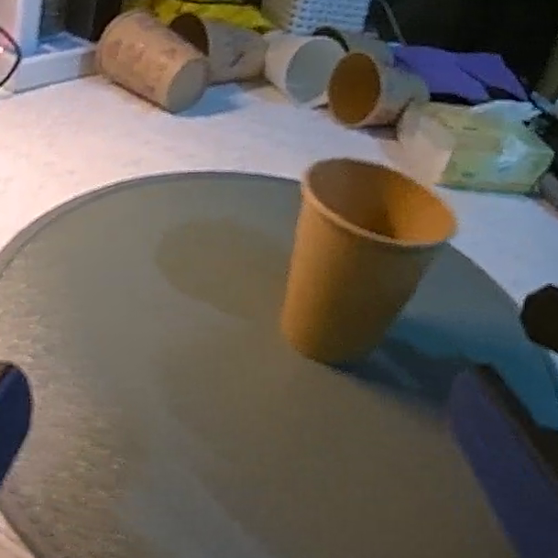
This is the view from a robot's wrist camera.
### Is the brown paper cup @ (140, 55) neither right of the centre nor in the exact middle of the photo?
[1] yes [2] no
1

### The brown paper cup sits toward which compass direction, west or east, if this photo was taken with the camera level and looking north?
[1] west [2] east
1

